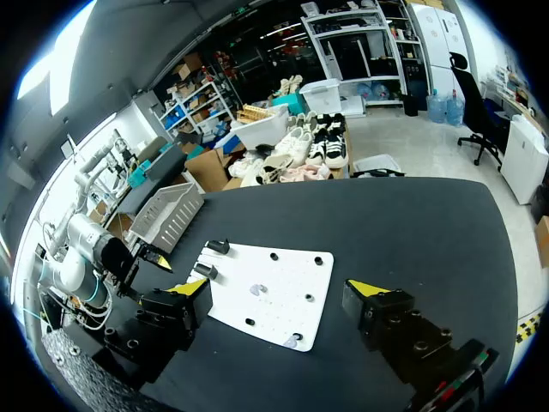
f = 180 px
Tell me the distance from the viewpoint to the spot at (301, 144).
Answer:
0.936 meters
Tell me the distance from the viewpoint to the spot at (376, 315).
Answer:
0.060 meters
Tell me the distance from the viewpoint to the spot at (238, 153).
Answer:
2.023 meters
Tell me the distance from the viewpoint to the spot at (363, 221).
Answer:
0.299 meters
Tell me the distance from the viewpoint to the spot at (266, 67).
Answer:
2.629 meters
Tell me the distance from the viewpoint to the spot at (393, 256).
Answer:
0.235 meters
